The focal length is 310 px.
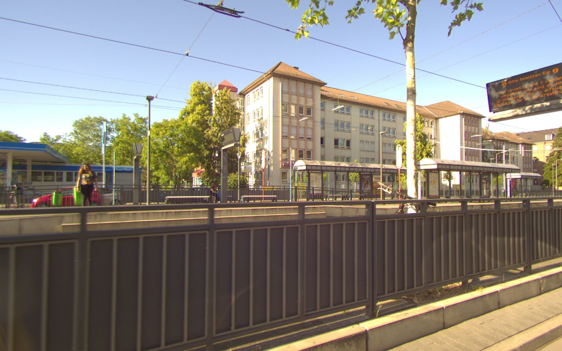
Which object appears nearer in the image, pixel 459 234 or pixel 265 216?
pixel 459 234

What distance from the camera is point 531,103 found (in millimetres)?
5961

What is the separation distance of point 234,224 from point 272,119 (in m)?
35.4

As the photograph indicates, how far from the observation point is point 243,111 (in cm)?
5414

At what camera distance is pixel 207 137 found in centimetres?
4260

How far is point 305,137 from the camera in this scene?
4769cm

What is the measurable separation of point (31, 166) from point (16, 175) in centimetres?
202

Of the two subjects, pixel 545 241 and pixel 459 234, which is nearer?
pixel 459 234

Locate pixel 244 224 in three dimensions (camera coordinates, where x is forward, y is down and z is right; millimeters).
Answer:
(10896, 1674, -1302)

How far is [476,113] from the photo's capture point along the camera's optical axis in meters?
69.9

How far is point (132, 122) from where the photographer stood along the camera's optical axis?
79.9 m

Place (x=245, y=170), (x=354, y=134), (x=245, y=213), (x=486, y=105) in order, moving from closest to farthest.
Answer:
1. (x=486, y=105)
2. (x=245, y=213)
3. (x=245, y=170)
4. (x=354, y=134)

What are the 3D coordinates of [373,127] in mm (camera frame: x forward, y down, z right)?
(62538, -9512, 18932)

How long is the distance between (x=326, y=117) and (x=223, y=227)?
49.2 meters

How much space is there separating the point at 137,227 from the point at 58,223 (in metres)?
2.18

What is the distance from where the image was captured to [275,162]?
44943 mm

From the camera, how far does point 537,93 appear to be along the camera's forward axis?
20.5 feet

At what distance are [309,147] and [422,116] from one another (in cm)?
3710

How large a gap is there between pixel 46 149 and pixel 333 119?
45.1m

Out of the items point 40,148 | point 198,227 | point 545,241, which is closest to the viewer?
point 545,241

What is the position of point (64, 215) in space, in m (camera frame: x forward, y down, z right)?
(9.55, 1.19, -6.68)

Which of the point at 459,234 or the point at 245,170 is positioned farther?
the point at 245,170

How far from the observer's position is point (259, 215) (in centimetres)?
1257
